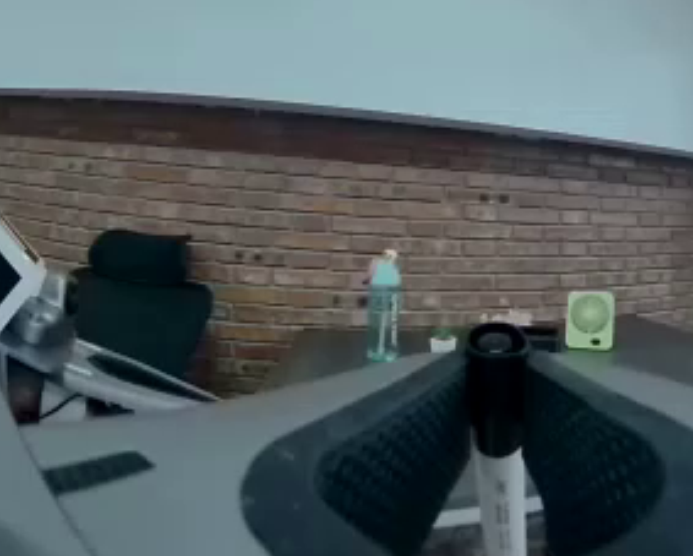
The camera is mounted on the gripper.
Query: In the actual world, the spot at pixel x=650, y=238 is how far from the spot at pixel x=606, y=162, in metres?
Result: 0.376 m
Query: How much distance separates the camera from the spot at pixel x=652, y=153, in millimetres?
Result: 1069 mm
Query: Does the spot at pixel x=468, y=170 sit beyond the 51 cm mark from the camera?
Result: Yes
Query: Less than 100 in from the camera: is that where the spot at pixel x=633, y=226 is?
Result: Yes
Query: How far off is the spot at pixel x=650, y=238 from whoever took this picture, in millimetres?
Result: 1121 mm
